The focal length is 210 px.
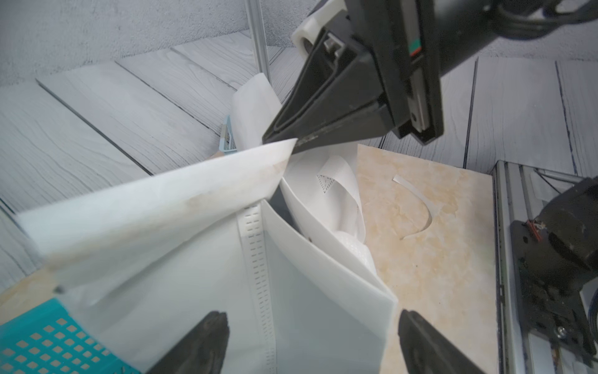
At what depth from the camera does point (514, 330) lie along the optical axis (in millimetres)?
274

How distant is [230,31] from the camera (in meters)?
0.611

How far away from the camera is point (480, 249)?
1.189 ft

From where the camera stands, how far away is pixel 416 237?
1.248 ft

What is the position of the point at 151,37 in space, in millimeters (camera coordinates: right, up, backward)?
(-342, 331, -465)

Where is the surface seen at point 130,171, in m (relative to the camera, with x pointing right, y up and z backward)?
(-0.388, 0.052, -0.463)

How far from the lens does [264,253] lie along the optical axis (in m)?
0.125

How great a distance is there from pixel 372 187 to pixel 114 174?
556 mm

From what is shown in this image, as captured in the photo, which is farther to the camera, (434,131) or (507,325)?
(507,325)

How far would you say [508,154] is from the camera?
50.3 centimetres

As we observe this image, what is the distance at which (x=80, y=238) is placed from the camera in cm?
6.1

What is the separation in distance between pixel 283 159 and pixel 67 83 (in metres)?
0.506

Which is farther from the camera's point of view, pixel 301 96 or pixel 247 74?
pixel 247 74

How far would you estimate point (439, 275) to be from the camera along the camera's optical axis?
0.332m

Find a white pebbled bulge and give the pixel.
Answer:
(354,248)

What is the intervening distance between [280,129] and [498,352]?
0.371 metres

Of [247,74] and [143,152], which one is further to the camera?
[247,74]

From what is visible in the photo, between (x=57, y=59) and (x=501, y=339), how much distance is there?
2.659 feet
